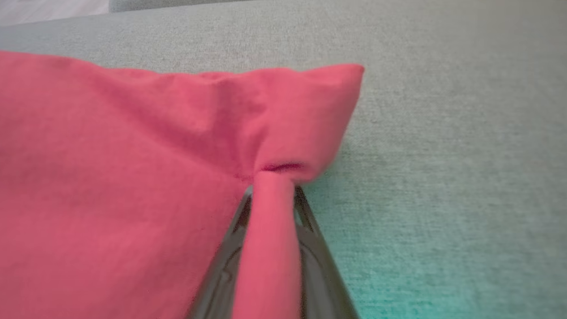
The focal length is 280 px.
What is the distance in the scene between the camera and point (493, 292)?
91 mm

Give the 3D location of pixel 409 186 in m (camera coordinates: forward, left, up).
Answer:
(0.115, -0.051, -0.011)

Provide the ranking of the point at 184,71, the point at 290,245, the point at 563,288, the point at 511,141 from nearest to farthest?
the point at 290,245 → the point at 563,288 → the point at 511,141 → the point at 184,71

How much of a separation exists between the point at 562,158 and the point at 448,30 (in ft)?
0.38

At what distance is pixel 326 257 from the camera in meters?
0.07

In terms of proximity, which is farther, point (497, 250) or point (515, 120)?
point (515, 120)

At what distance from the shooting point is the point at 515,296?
0.09 meters

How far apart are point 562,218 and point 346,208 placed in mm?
83

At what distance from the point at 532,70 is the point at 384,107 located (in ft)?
0.34

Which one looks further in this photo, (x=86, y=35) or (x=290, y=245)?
(x=86, y=35)

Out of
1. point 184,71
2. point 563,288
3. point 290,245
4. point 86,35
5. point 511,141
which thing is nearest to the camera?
point 290,245

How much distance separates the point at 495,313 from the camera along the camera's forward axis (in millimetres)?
88

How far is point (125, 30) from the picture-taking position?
0.704 feet

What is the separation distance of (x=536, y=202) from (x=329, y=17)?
17.7cm

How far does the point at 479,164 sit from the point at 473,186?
1.3 centimetres

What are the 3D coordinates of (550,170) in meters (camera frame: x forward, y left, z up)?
(0.121, -0.114, -0.005)

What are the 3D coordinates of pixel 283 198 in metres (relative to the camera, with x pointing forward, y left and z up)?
(0.084, 0.000, -0.012)

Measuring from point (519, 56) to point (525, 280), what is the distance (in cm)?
15.0

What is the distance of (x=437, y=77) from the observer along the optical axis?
6.31 inches

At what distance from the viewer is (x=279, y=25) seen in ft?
0.68

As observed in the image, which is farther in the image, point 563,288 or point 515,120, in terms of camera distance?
point 515,120

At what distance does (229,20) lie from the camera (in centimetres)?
22.1

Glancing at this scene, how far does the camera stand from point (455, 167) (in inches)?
4.77
